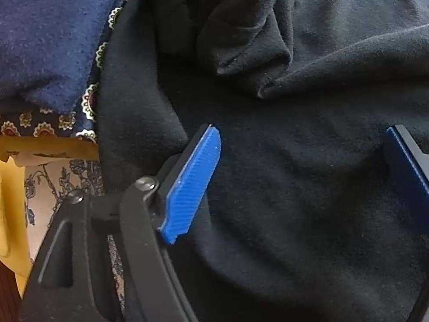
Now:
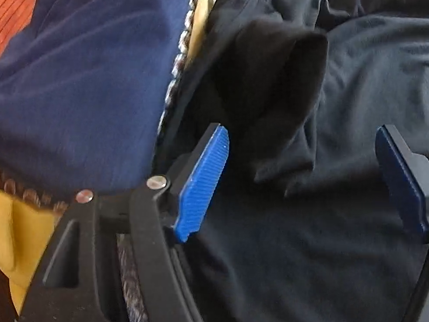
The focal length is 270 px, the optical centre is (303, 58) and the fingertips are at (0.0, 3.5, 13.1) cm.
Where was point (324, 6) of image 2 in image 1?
out of view
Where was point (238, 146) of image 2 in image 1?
[199, 38]
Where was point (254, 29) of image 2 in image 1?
out of view
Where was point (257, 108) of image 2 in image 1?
out of view
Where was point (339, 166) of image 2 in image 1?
[320, 59]
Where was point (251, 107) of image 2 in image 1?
out of view
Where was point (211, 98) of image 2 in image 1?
out of view
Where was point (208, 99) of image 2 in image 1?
out of view
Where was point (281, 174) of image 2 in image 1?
[251, 68]
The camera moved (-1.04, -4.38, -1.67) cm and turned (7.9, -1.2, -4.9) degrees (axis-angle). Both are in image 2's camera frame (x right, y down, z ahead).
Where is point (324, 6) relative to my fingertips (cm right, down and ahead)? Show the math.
Same point in image 1: out of view, so can't triangulate
Depth ≈ 24.8 cm
Right of the camera = (x − centre x) × depth ÷ focal length = (324 − 303) × 24.8 ÷ 270 = 1.9 cm
Down from the camera = (y − centre y) × depth ÷ focal length = (6 − 58) × 24.8 ÷ 270 = -4.8 cm
From the fingertips = (right, down, depth) − fingertips = (1.9, -4.8, 24.8) − (0.0, 3.5, 13.1) = (1.9, -8.3, 11.7) cm
Between the fingers? no
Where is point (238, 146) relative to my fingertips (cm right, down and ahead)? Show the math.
Same point in image 1: (199, 38)
Lens distortion: too large to triangulate
Depth ≈ 13.6 cm
Right of the camera ≈ -3.5 cm
Down from the camera ≈ 4.7 cm
From the fingertips = (right, down, depth) − fingertips = (-3.5, 4.7, 13.6) − (0.0, 3.5, 13.1) = (-3.5, 1.2, 0.5) cm
Between the fingers? maybe
